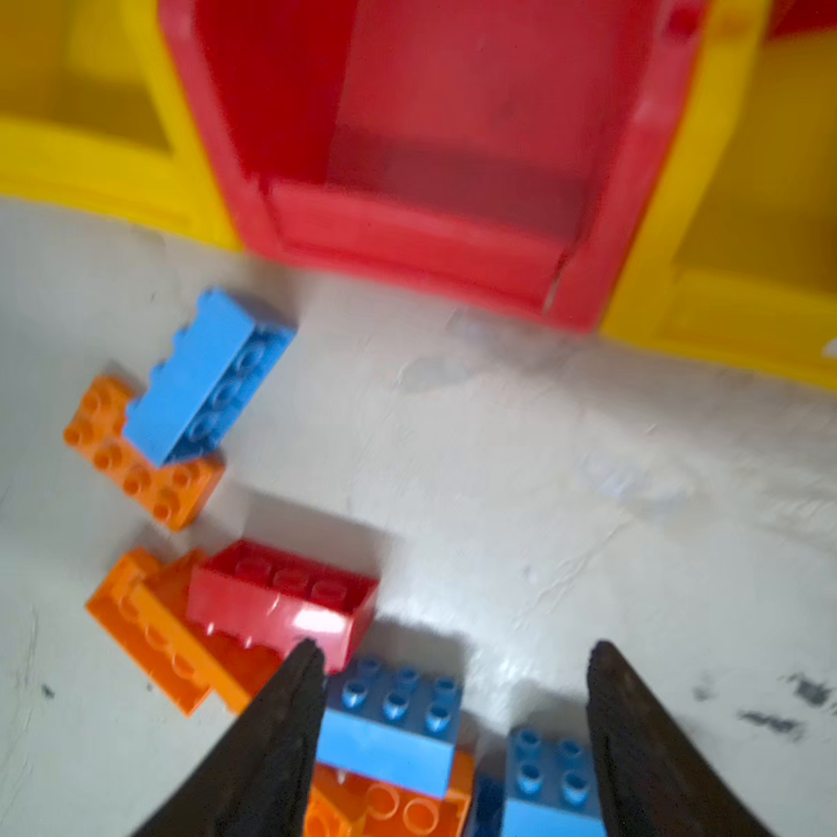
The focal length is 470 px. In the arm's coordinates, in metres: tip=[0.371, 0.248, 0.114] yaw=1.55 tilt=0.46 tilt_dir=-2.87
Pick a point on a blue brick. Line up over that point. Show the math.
Blue brick: pixel (390, 713)
Where the gripper would land: (483, 539)
Gap right in the image ≈ -0.032 m
Gap up in the image ≈ -0.054 m
Image right, in the arm's axes = (cos(yaw), sin(yaw)) = (cos(1.55), sin(1.55)) = (0.021, 1.000)
Image up, in the arm's axes = (-sin(yaw), cos(yaw)) = (-1.000, 0.021)
Move = gap right × image right + gap up × image up = -0.032 × (0.021, 1.000) + (-0.054) × (-1.000, 0.021) = (0.053, -0.033) m
Goal = tip + move = (0.371, 0.248) + (0.053, -0.033) = (0.424, 0.215) m
Distance to move = √(0.053² + (-0.033)²) = 0.062 m
Lined up already (within 0.02 m)? 0.062 ≥ 0.02, so no
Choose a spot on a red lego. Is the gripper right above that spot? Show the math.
Red lego: pixel (270, 597)
Where the gripper would land: (483, 539)
Gap right in the image ≈ -0.076 m
Gap up in the image ≈ -0.015 m
Image right, in the arm's axes = (cos(yaw), sin(yaw)) = (cos(1.55), sin(1.55)) = (0.021, 1.000)
Image up, in the arm's axes = (-sin(yaw), cos(yaw)) = (-1.000, 0.021)
Move = gap right × image right + gap up × image up = -0.076 × (0.021, 1.000) + (-0.015) × (-1.000, 0.021) = (0.013, -0.076) m
Goal = tip + move = (0.371, 0.248) + (0.013, -0.076) = (0.384, 0.172) m
Distance to move = √(0.013² + (-0.076)²) = 0.077 m
Lined up (within 0.02 m)? 0.077 ≥ 0.02, so no
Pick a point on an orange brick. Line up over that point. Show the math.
Orange brick: pixel (172, 489)
Where the gripper would land: (483, 539)
Gap right in the image ≈ -0.127 m
Gap up in the image ≈ 0.018 m
Image right, in the arm's axes = (cos(yaw), sin(yaw)) = (cos(1.55), sin(1.55)) = (0.021, 1.000)
Image up, in the arm's axes = (-sin(yaw), cos(yaw)) = (-1.000, 0.021)
Move = gap right × image right + gap up × image up = -0.127 × (0.021, 1.000) + 0.018 × (-1.000, 0.021) = (-0.021, -0.127) m
Goal = tip + move = (0.371, 0.248) + (-0.021, -0.127) = (0.350, 0.121) m
Distance to move = √((-0.021)² + (-0.127)²) = 0.129 m
Lined up already (within 0.02 m)? 0.129 ≥ 0.02, so no
